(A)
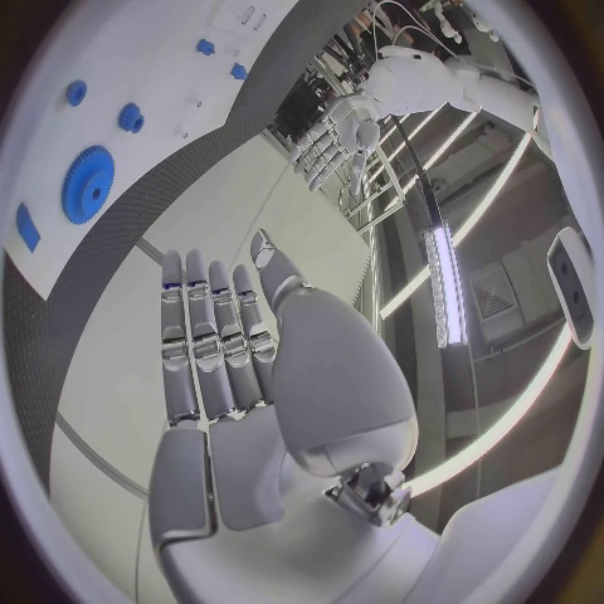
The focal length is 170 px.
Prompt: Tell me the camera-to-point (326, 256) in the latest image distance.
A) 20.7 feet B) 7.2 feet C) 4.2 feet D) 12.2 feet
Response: C) 4.2 feet

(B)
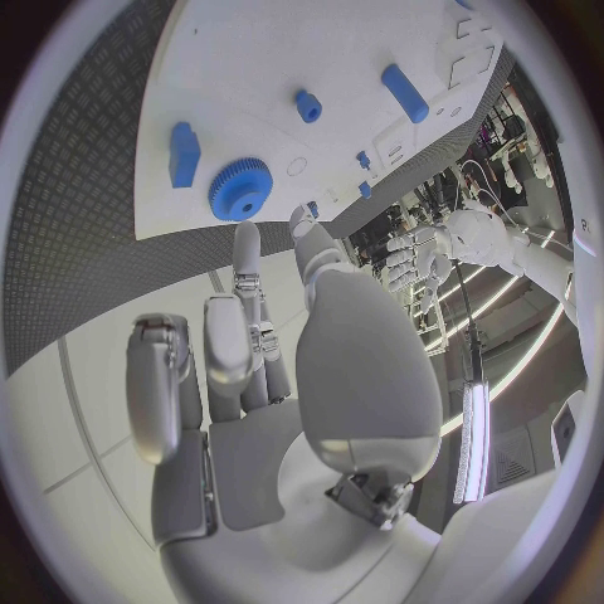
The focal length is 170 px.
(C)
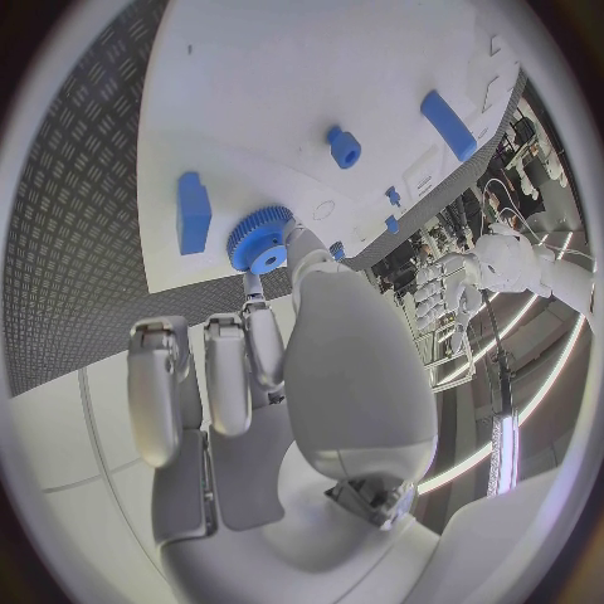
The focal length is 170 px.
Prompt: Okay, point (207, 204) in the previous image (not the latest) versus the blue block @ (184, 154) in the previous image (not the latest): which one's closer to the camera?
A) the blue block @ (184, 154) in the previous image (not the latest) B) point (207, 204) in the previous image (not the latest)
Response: A) the blue block @ (184, 154) in the previous image (not the latest)

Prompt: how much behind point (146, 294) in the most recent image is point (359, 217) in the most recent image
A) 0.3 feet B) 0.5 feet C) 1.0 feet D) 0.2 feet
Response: A) 0.3 feet

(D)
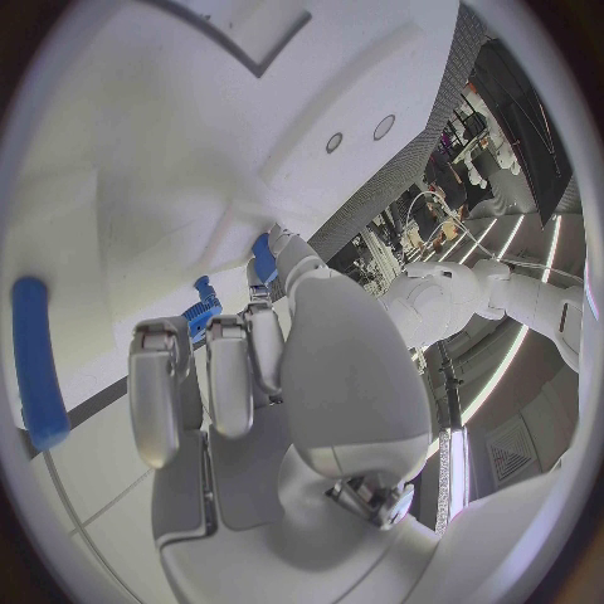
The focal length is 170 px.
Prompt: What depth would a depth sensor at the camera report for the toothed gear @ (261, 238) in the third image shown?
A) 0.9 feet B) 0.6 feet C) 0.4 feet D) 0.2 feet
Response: C) 0.4 feet

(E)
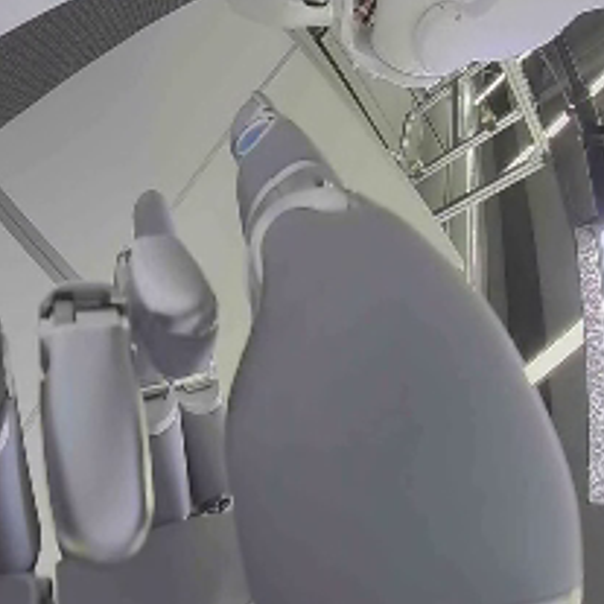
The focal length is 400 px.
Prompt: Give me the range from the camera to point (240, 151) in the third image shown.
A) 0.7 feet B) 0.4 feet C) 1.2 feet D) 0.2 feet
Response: D) 0.2 feet

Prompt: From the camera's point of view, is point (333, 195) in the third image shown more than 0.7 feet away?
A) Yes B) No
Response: B) No

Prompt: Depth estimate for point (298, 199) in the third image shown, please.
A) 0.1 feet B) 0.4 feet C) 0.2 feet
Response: B) 0.4 feet

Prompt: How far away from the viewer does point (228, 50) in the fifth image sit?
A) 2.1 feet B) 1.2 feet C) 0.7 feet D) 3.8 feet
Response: D) 3.8 feet

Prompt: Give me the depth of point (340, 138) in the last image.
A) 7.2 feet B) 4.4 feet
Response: B) 4.4 feet

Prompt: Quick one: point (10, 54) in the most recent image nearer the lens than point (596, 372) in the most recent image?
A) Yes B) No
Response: A) Yes

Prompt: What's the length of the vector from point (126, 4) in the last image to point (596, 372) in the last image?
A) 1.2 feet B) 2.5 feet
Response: B) 2.5 feet

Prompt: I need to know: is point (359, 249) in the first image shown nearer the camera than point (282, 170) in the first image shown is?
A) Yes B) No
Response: B) No

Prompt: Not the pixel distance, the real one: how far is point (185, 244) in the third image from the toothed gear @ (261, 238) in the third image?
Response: 0.2 feet

